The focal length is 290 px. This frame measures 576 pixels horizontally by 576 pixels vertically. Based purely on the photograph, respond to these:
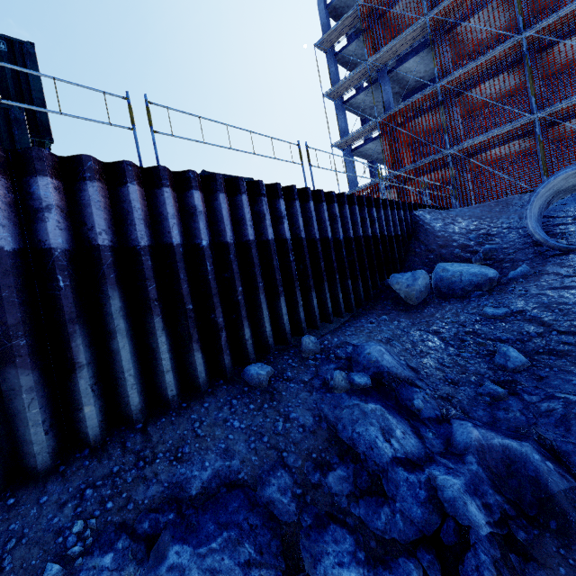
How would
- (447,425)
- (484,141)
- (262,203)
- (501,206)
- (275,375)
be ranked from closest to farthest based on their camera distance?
(447,425) < (275,375) < (262,203) < (501,206) < (484,141)

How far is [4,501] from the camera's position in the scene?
299 centimetres

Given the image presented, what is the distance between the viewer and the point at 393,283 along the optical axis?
24.7 feet

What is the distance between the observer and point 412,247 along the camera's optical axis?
10039 millimetres

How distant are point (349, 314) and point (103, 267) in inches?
222

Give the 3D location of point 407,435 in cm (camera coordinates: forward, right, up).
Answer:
(384, 159, -196)

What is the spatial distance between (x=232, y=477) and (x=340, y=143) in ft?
79.8

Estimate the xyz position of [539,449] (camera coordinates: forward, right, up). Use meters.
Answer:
(3.41, 2.98, -1.91)

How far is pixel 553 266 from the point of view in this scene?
6953mm

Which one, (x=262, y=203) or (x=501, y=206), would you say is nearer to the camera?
(x=262, y=203)

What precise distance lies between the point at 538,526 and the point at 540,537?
0.10 metres

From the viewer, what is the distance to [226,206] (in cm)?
526

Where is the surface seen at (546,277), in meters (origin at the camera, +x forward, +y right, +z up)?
(6.61, 5.94, 0.24)

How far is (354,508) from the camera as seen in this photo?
3.18 meters

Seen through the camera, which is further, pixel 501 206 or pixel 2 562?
pixel 501 206

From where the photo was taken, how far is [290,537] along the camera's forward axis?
2936mm

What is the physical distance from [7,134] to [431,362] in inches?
383

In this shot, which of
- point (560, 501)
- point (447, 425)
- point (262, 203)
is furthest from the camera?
point (262, 203)

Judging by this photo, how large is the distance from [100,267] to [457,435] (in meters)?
5.22

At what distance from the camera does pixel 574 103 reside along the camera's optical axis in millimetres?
14023

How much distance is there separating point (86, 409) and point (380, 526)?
3635 mm

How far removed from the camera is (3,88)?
7.16m

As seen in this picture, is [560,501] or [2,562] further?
[560,501]
